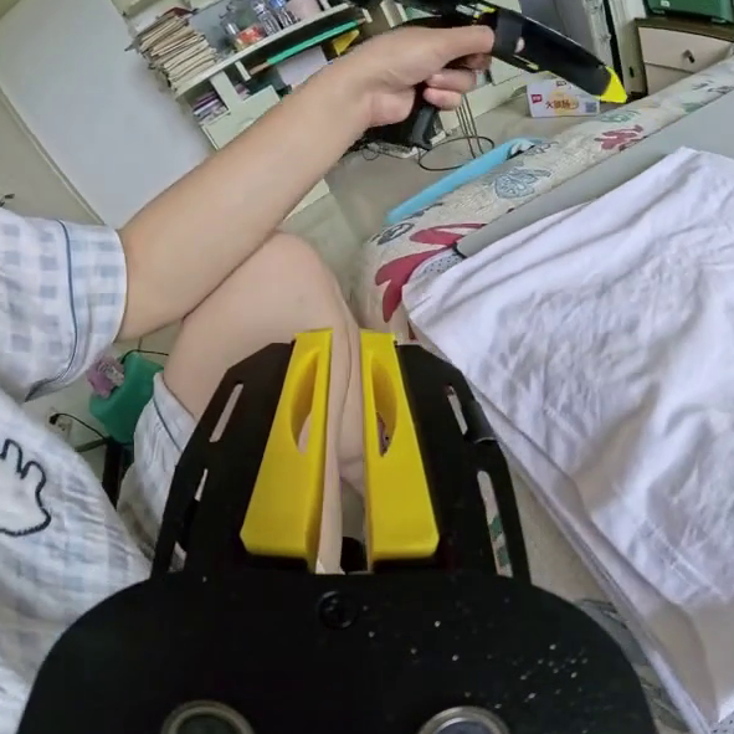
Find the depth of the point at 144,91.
2017mm

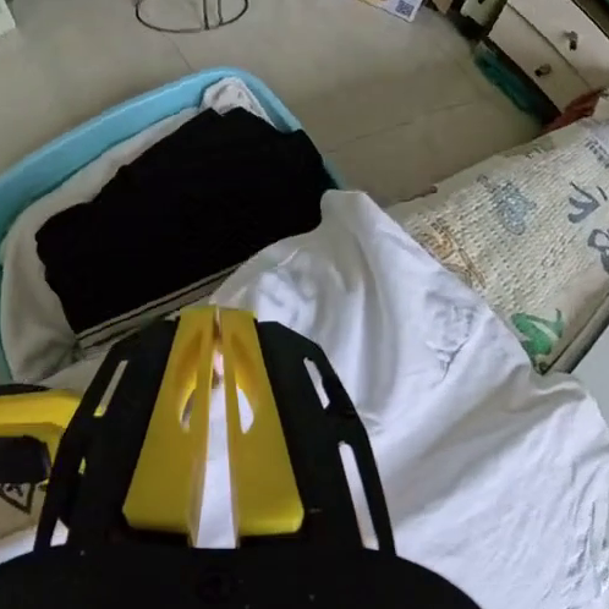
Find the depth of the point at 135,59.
1150mm

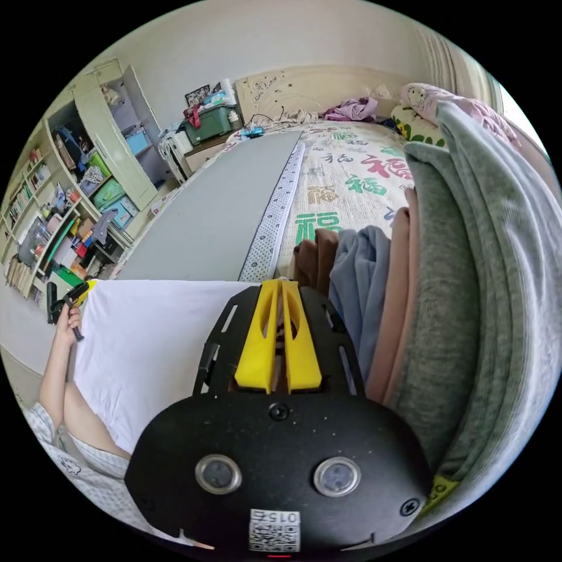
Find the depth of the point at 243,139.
1410mm

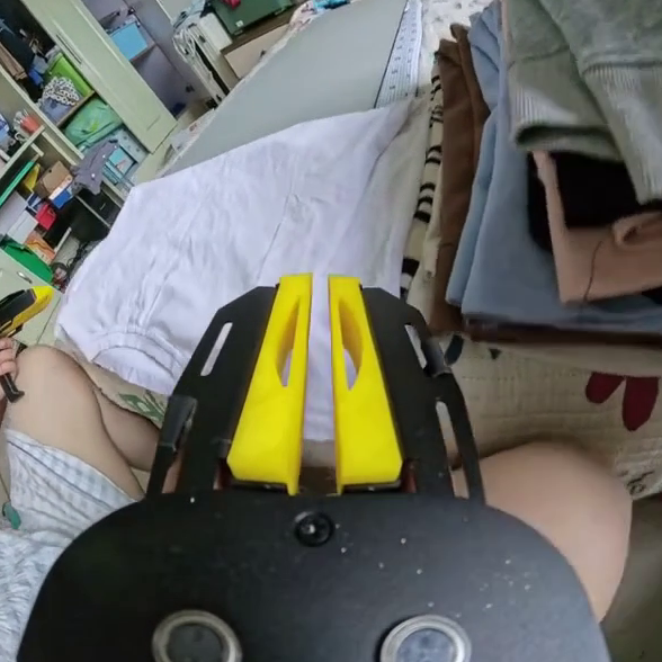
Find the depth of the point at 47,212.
2362mm

